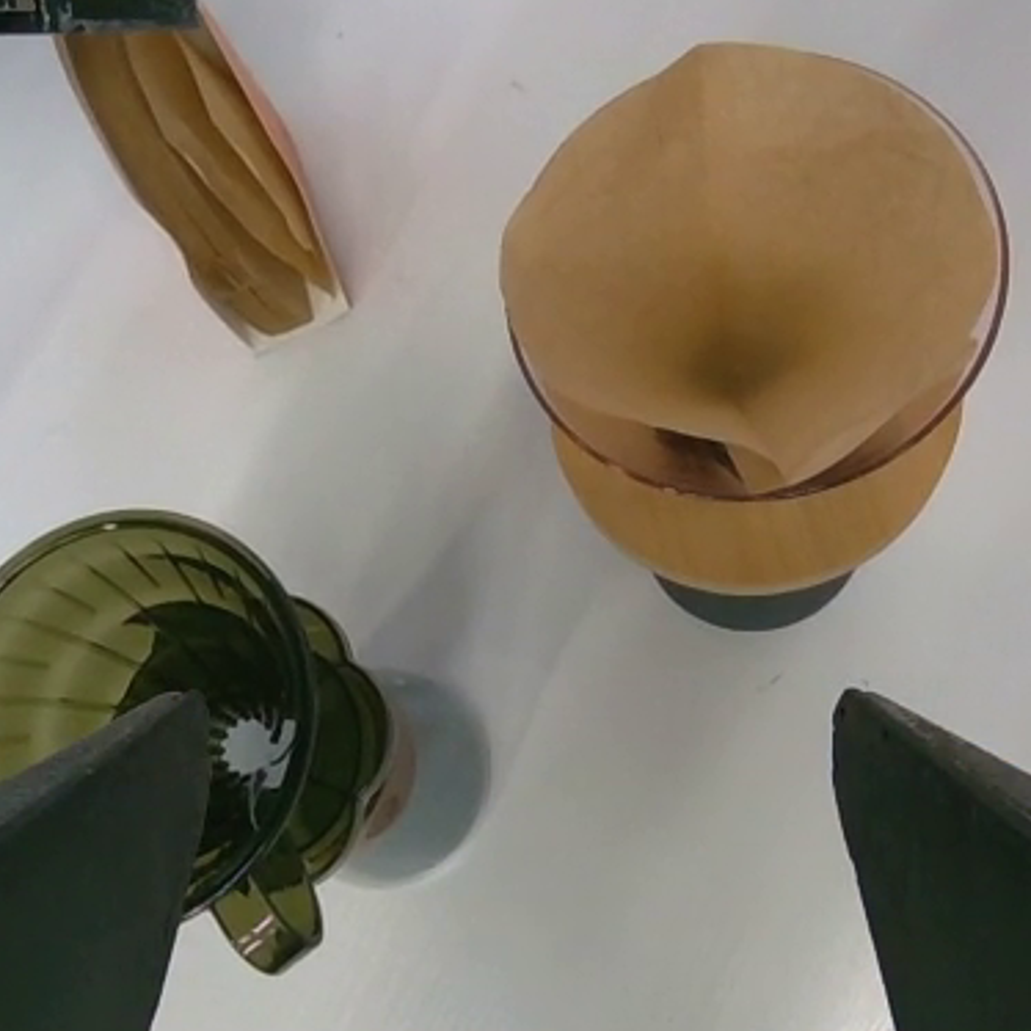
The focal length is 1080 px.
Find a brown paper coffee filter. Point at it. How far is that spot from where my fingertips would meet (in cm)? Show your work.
Where the fingertips would meet: at (516, 716), depth ≈ 14.9 cm
Brown paper coffee filter: at (753, 257), depth ≈ 29.3 cm
Ahead = object depth − fingertip depth = 29.3 − 14.9 = 14.4 cm
Right of the fingertips ≈ 6.4 cm
Down from the fingertips ≈ -10.9 cm
Straight-line distance = √(ahead² + right² + down²) = √(14.4² + 6.4² + (-10.9)²) = 19.2 cm
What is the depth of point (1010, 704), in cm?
41.1
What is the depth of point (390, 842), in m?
0.450
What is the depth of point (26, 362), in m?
0.552
